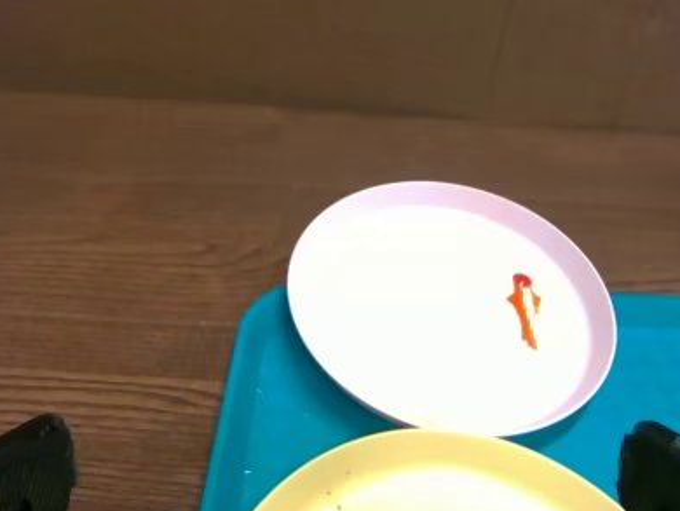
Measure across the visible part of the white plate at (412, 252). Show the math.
Physical size: about 18.3 cm
Edge pixels: (288, 287), (614, 327)
Apparent size = sqrt((614 - 288)^2 + (327 - 287)^2) = 328 px
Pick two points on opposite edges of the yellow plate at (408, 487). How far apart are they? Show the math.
Physical size: about 13.8 cm
Edge pixels: (272, 493), (602, 493)
Apparent size = 602 - 272 = 330 px
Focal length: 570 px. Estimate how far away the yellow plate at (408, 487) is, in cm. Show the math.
Depth = focal length * physical size / apparent size = 570 * 13.8 / 330 = 23.8 cm
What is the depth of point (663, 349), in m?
0.341
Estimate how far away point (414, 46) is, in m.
0.566
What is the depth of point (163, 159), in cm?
49.0
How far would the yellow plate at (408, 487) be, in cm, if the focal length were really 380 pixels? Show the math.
Depth = focal length * physical size / apparent size = 380 * 13.8 / 330 = 15.9 cm
